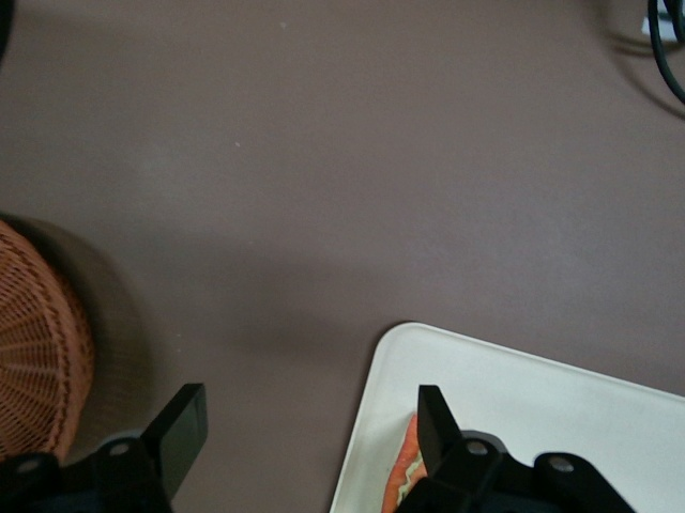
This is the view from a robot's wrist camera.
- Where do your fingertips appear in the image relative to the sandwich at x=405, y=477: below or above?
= above
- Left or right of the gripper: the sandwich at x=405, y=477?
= right
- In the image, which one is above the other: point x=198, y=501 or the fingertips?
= the fingertips
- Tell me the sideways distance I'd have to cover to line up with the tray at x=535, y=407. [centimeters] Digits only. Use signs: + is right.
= 17.7
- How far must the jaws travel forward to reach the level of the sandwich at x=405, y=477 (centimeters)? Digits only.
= 12.4
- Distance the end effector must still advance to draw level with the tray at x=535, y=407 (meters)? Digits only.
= 0.176
